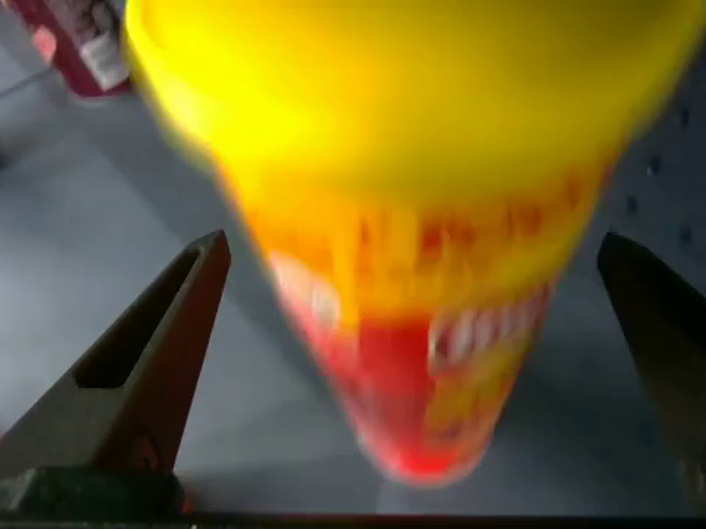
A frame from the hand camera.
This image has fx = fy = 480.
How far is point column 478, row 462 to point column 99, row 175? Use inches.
12.4 in.
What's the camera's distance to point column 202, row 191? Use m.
0.332 m.
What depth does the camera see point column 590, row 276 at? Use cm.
25.5 cm.
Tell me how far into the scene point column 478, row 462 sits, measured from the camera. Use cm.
21.3 cm.
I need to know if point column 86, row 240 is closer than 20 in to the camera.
Yes.
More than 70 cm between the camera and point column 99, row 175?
No.
